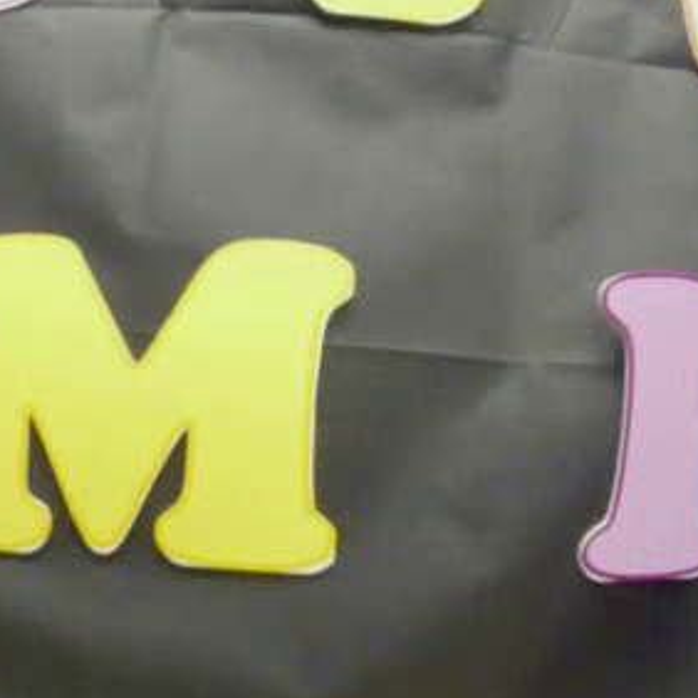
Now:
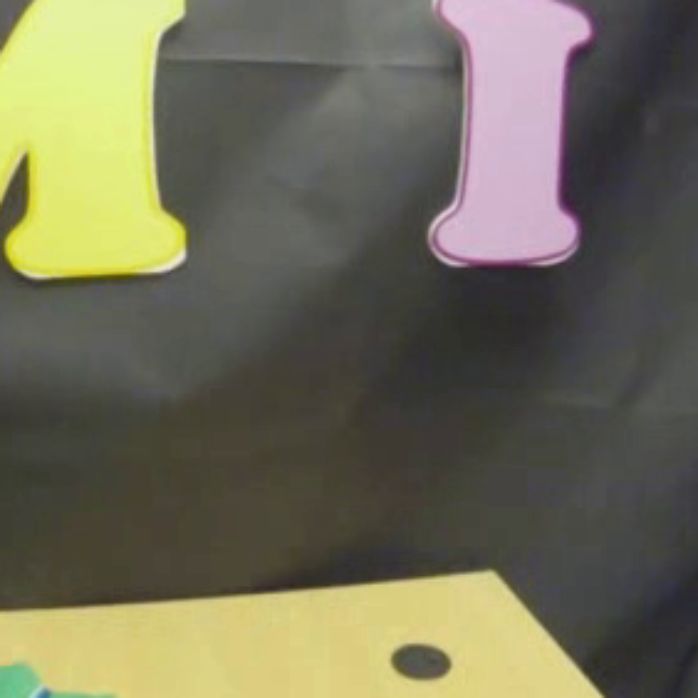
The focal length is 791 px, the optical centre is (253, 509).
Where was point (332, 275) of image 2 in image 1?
[478, 589]
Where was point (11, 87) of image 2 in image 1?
[176, 356]
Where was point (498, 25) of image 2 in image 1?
[661, 319]
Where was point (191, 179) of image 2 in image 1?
[347, 479]
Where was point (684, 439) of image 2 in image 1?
out of view
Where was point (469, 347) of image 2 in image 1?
[607, 657]
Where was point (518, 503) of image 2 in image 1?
out of view
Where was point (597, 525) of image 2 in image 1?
out of view
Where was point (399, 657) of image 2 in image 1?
out of view
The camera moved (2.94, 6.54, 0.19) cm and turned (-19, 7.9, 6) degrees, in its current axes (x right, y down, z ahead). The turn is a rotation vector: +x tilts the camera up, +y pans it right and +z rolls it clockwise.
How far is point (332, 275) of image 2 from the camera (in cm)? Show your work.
Match in image 1: (478, 589)
Lens distortion: too large to triangulate
Depth ~ 65.3 cm
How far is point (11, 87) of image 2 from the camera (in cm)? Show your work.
Match in image 1: (176, 356)
Lens distortion: too large to triangulate
Depth ~ 55.2 cm
